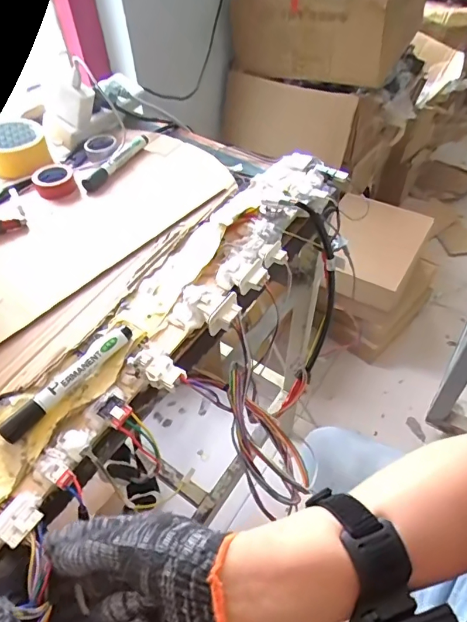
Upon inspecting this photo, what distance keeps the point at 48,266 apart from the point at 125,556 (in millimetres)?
331

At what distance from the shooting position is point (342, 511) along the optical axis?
0.932ft

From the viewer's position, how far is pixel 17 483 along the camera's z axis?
0.341 meters

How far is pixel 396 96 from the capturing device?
45.63 inches

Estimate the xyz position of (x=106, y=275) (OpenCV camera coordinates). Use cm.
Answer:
(-13.6, -3.8, 47.7)

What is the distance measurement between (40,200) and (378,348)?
1.005 m

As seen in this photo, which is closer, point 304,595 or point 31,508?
point 304,595

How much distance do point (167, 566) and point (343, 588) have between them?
9.9 cm

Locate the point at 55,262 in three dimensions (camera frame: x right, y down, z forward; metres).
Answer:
(-0.199, -0.055, 0.500)

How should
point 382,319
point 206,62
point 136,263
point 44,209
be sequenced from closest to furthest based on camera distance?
1. point 136,263
2. point 44,209
3. point 206,62
4. point 382,319

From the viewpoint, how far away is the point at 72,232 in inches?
21.07

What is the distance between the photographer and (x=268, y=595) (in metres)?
0.243

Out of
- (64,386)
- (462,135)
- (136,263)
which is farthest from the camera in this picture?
(462,135)

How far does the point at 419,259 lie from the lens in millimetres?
1386

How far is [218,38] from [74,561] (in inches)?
42.44

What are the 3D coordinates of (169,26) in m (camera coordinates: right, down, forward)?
(-0.152, -0.676, 1.061)

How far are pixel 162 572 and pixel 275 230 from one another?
1.172ft

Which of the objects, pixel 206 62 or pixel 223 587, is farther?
pixel 206 62

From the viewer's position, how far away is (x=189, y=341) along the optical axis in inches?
17.81

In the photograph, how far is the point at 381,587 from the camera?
0.264 metres

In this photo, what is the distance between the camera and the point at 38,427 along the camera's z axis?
36.6 centimetres

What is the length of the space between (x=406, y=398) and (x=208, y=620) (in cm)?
112.7

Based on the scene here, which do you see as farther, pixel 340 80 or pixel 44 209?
pixel 340 80
